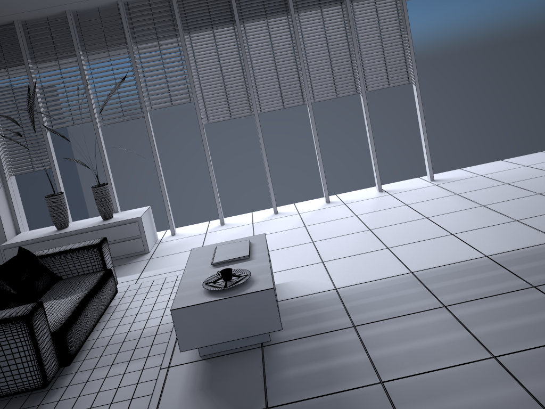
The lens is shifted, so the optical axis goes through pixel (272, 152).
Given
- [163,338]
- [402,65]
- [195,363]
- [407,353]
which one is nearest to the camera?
[407,353]

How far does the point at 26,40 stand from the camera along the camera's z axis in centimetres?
590

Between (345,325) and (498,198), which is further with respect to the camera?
(498,198)

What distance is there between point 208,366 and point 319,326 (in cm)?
75

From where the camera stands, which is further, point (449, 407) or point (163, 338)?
point (163, 338)

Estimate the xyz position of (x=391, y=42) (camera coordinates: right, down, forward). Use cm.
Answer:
(158, -144, 619)

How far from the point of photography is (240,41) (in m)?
5.95

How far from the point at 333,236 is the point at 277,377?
2322mm

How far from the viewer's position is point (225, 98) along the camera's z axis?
616cm

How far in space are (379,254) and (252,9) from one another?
3550mm

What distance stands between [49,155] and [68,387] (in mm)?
3673

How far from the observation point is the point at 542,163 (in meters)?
6.07

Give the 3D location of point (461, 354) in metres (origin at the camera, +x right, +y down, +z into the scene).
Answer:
(1.01, 1.08, 2.51)

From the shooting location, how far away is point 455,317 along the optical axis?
114 inches

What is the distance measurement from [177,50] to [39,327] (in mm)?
3942

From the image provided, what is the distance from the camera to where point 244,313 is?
2901 millimetres

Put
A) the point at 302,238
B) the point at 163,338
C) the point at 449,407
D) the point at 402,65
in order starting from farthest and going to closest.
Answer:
the point at 402,65 → the point at 302,238 → the point at 163,338 → the point at 449,407

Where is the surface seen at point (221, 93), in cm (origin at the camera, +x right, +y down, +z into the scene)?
(-66, -76, 614)

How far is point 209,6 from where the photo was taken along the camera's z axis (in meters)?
6.01

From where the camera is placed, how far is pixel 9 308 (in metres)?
3.00

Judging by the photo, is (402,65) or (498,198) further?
(402,65)

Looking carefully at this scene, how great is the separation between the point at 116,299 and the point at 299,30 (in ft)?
12.7

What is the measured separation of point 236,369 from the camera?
2794 millimetres
